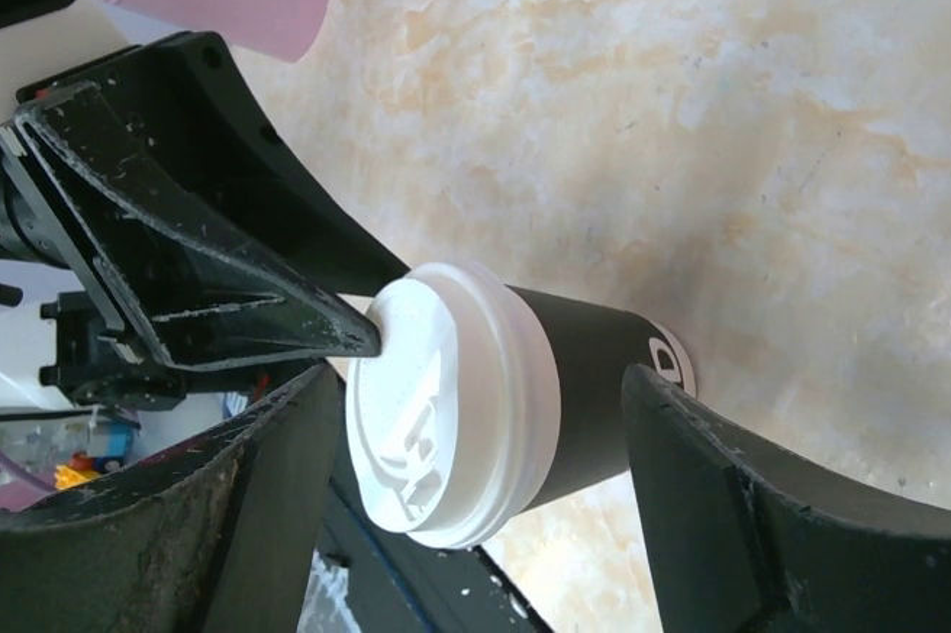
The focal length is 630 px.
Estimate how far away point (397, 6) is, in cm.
43.0
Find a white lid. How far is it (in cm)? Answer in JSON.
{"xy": [457, 394], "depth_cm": 17.7}
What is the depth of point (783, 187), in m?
0.235
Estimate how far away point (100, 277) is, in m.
0.213
